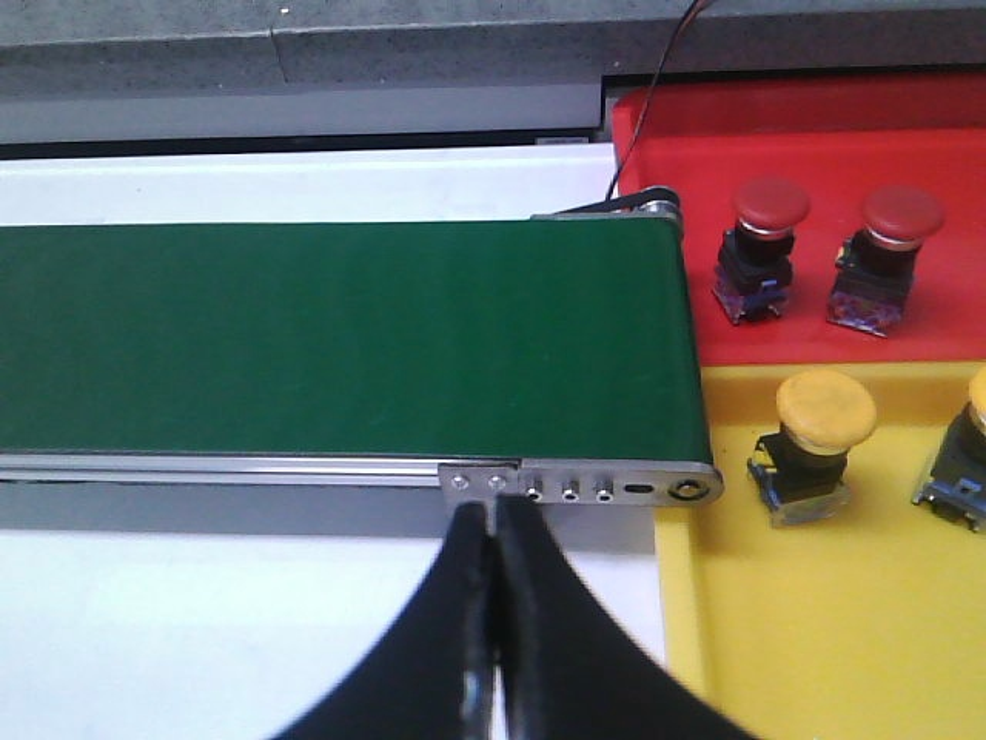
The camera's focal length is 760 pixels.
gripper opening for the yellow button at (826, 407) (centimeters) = 3.6
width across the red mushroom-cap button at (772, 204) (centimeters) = 3.6
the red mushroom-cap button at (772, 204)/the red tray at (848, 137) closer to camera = red mushroom-cap button
